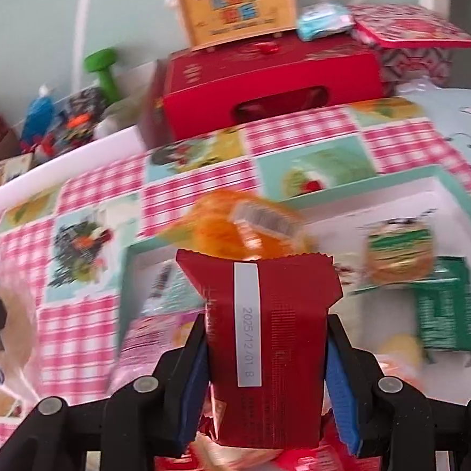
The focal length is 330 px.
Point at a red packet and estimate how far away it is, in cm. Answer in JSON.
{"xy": [264, 341], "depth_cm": 10.1}
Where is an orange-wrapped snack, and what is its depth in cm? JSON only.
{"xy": [242, 229], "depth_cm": 21.4}
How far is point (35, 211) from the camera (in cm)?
35.8
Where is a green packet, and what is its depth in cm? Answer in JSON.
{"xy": [445, 309], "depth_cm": 18.0}
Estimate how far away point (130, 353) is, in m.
0.179
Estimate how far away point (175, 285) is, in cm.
23.7
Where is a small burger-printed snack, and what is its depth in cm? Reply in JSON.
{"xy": [400, 256], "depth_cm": 19.6}
